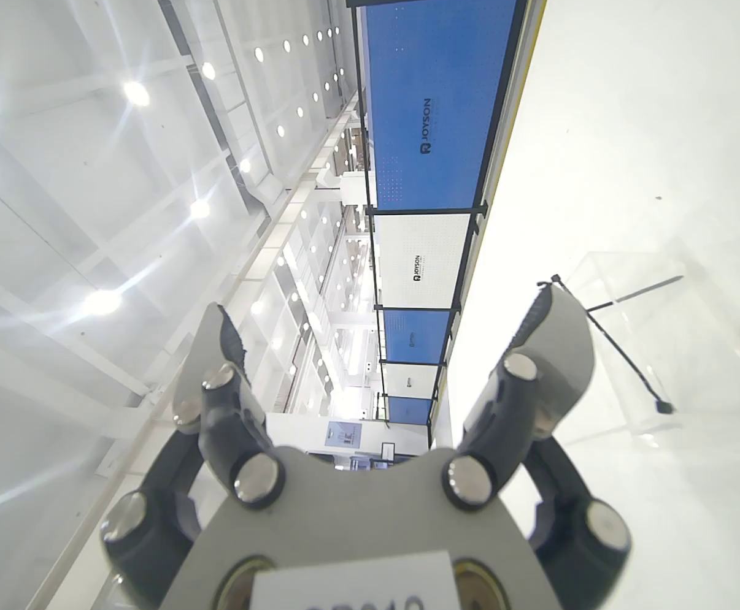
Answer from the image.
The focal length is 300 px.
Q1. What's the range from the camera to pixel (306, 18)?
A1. 18.9 ft.

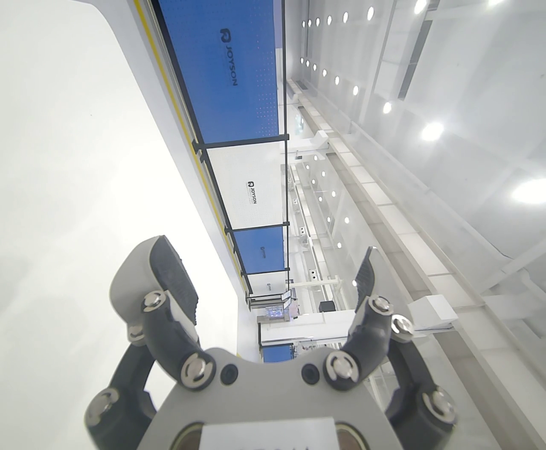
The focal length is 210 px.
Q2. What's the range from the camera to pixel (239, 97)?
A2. 6.4 ft.

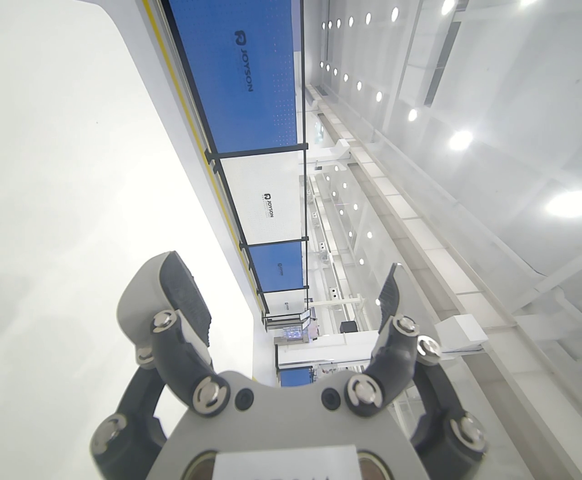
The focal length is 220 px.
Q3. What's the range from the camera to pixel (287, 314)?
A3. 13.9 ft.

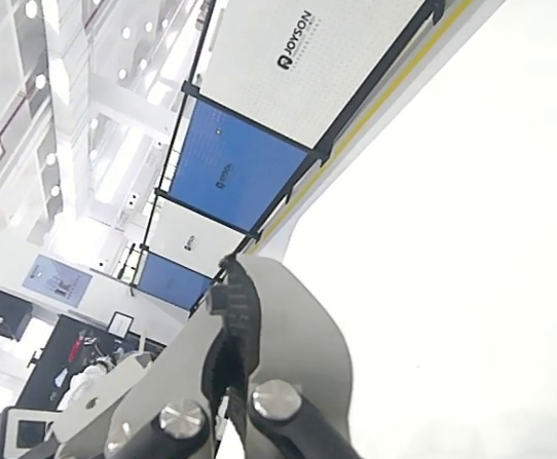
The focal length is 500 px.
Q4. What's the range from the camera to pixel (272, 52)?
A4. 9.1 ft.

